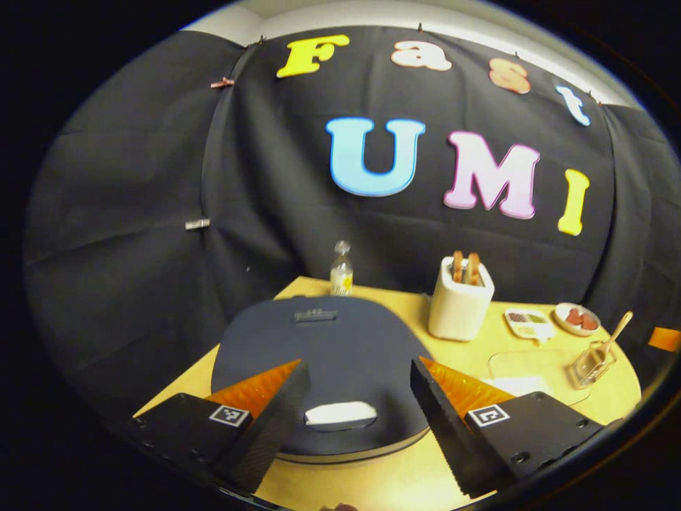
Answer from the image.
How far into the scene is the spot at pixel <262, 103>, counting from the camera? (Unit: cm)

71.1 cm

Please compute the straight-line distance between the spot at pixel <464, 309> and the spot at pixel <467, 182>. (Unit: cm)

48.2 cm

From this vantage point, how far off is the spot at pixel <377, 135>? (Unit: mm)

669 mm

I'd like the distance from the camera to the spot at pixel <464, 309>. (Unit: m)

0.435 m

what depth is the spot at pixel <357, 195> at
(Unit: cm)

75.0 cm

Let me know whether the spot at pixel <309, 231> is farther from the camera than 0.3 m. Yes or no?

Yes

